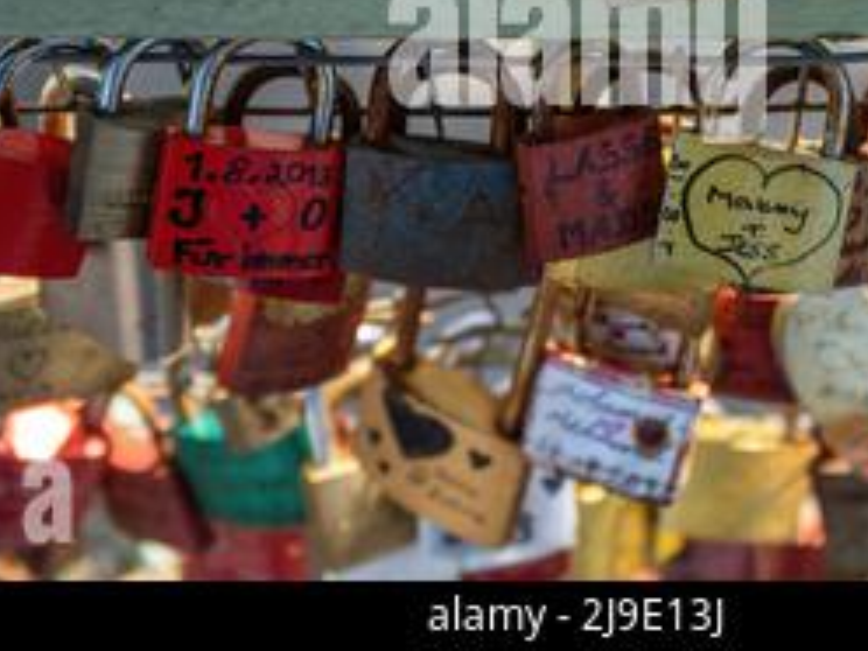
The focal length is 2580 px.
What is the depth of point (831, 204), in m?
0.540
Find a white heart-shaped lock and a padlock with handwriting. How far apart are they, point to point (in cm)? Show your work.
White heart-shaped lock: at (862, 355), depth ≈ 66.7 cm
Padlock with handwriting: at (761, 204), depth ≈ 53.8 cm
Offset across the image ≈ 5.7 cm
Depth offset = 66.7 - 53.8 = 12.9 cm
Straight-line distance = sqrt(offset across the image^2 + depth offset^2) = sqrt(5.7^2 + 12.9^2) = 14.1 cm
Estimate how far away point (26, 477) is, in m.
0.760
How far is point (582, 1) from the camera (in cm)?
48.1
